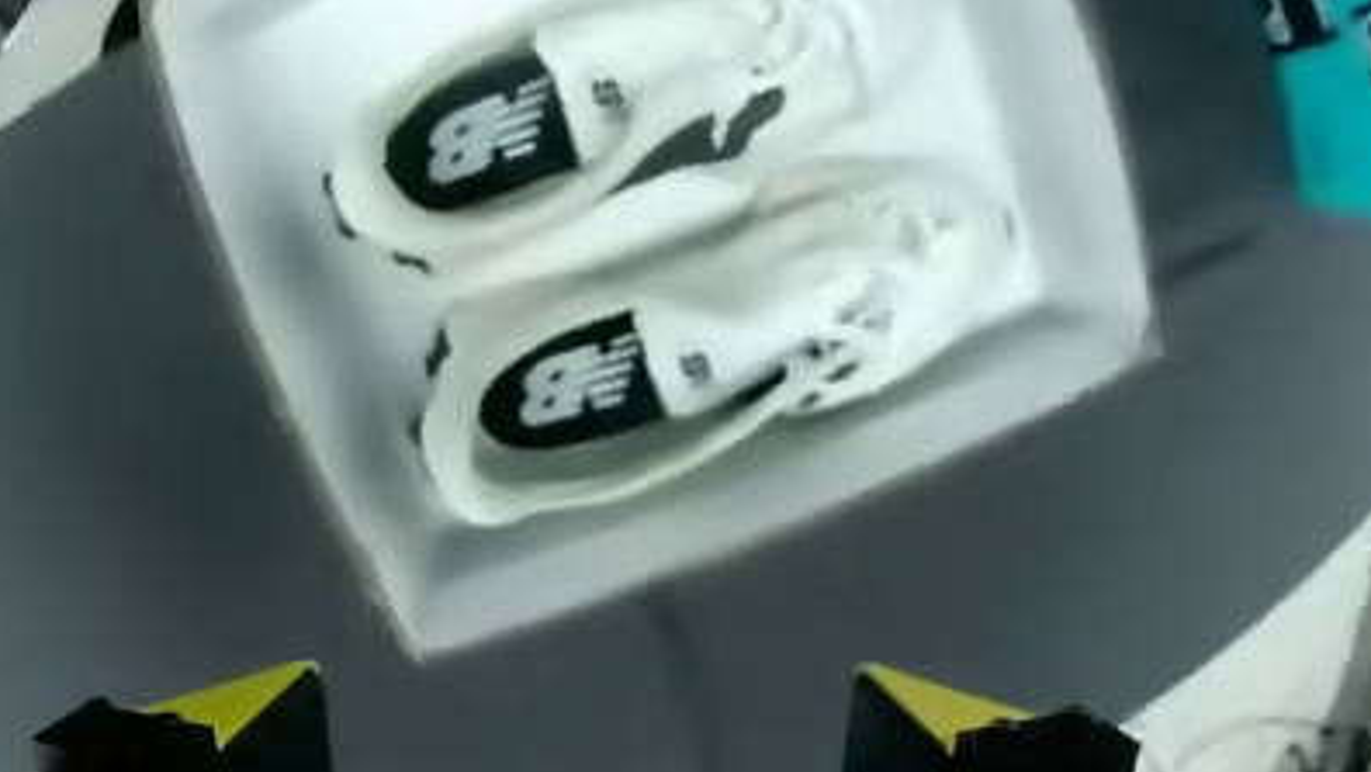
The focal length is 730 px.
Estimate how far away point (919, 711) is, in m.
0.087
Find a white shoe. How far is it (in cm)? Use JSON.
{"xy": [579, 392], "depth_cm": 31.8}
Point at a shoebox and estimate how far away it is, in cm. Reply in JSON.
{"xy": [334, 1], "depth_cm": 29.6}
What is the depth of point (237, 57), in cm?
29.1
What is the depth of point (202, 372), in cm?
34.6
